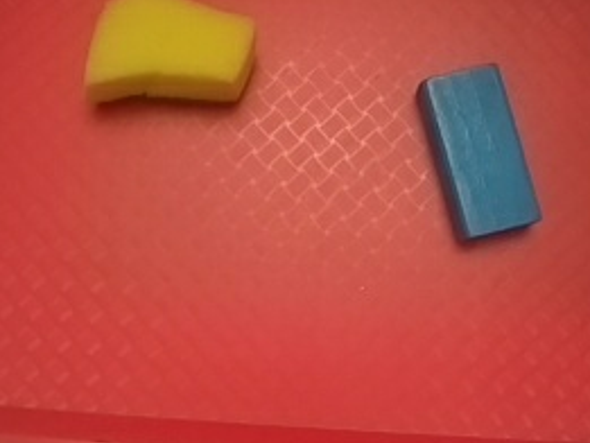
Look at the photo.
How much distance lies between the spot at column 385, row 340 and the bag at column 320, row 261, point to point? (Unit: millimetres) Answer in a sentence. I don't see any bag in this image.
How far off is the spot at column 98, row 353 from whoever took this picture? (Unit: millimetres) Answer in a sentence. From where the picture was taken, the spot at column 98, row 353 is about 274 mm away.
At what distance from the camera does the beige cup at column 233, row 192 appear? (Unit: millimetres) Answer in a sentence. I'd need a view that shows the beige cup, and this one doesn't.
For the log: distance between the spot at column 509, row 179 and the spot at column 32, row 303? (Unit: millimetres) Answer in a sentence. The estimated distance from the spot at column 32, row 303 to the spot at column 509, row 179 is 183 mm.
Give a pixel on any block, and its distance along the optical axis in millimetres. column 478, row 150, 276 mm
